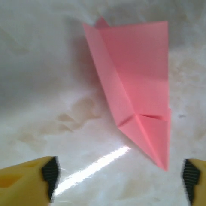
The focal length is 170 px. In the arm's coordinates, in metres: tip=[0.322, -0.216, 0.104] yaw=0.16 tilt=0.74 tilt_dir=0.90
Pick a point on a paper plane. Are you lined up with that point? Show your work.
Paper plane: pixel (135, 86)
Going straight down, the gripper lands at: (70, 140)
Gap right in the image ≈ 0.068 m
Gap up in the image ≈ 0.058 m
Image right, in the arm's axes = (cos(yaw), sin(yaw)) = (cos(0.16), sin(0.16)) = (0.987, 0.159)
Image up, in the arm's axes = (-sin(yaw), cos(yaw)) = (-0.159, 0.987)
Move = gap right × image right + gap up × image up = 0.068 × (0.987, 0.159) + 0.058 × (-0.159, 0.987) = (0.058, 0.068) m
Goal = tip + move = (0.322, -0.216) + (0.058, 0.068) = (0.380, -0.148) m
Distance to move = √(0.058² + 0.068²) = 0.089 m
Lined up (within 0.02 m)? 0.089 ≥ 0.02, so no
